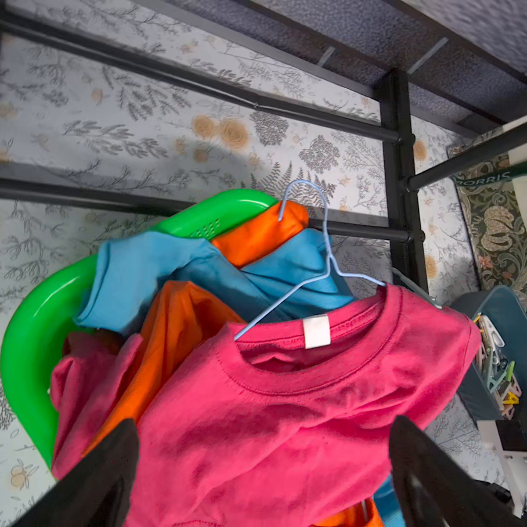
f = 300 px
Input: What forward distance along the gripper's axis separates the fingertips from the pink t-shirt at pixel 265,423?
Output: approx. 93 millimetres
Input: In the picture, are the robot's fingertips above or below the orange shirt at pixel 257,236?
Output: below
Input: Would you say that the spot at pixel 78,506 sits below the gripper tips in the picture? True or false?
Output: true
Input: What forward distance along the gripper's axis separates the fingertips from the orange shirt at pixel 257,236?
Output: approx. 225 millimetres
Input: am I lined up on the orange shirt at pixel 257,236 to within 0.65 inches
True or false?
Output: false
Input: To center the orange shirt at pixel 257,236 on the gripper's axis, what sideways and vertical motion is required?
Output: left by 3 millimetres, down by 30 millimetres
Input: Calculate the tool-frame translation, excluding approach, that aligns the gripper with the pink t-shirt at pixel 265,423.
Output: right by 5 millimetres, down by 126 millimetres
